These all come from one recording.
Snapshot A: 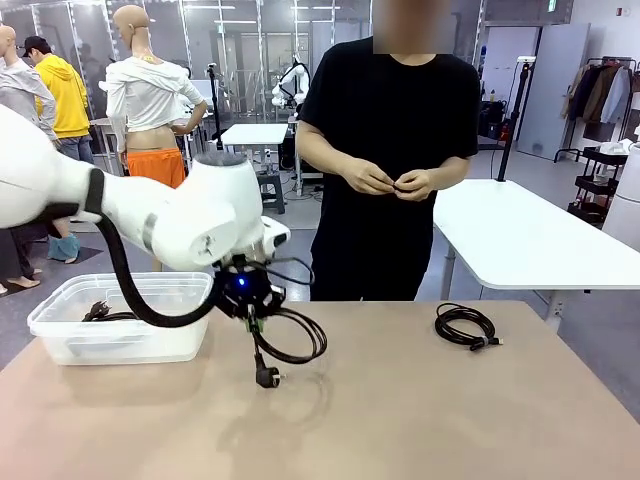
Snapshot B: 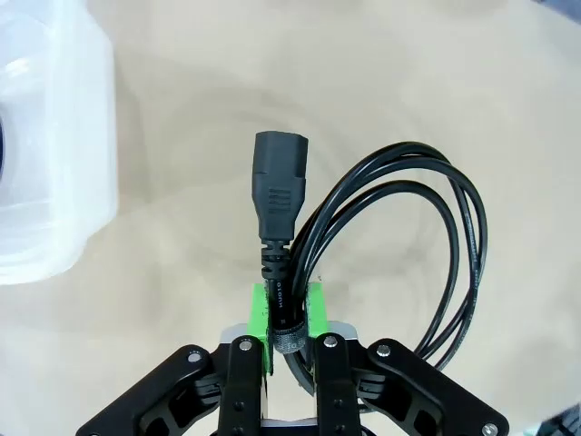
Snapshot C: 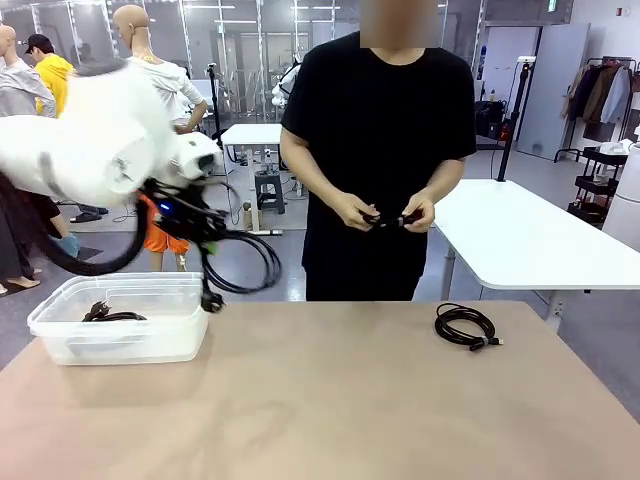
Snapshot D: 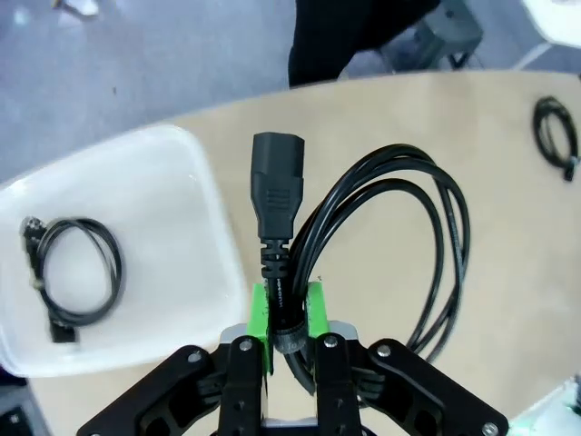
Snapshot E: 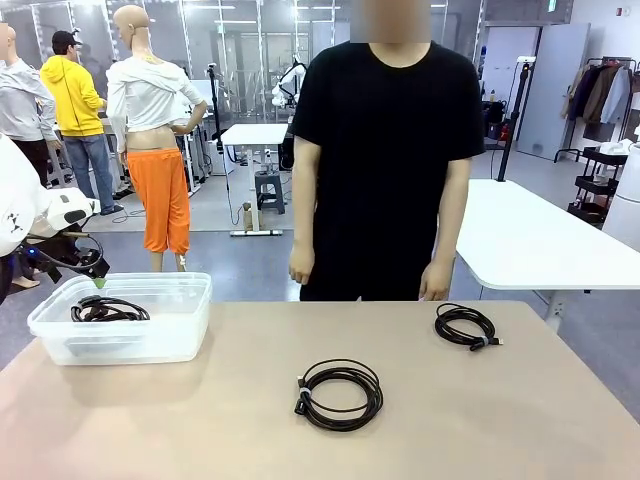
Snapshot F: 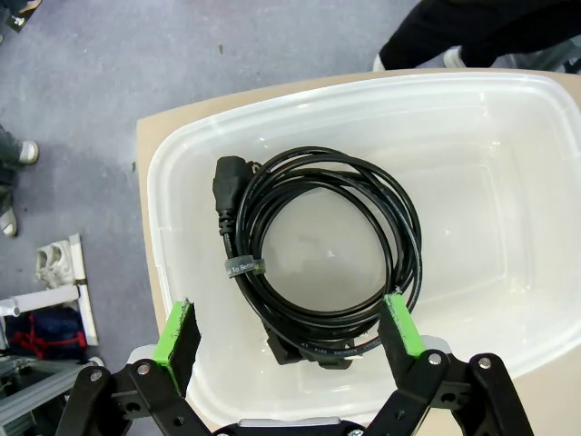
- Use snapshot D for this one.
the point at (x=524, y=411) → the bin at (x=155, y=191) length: 69.7 centimeters
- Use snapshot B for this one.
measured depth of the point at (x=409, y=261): 28.0 centimeters
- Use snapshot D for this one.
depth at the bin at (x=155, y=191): 38.6 centimeters
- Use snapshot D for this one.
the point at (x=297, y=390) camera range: 39.2 centimeters
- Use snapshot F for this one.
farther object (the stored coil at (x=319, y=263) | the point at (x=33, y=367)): the point at (x=33, y=367)
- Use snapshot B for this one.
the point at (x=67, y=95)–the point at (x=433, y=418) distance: 22.6 centimeters
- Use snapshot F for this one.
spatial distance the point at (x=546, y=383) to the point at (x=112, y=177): 154.3 centimeters
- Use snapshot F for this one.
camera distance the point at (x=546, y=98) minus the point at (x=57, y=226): -112.9 centimeters
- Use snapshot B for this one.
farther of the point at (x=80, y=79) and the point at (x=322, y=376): the point at (x=80, y=79)
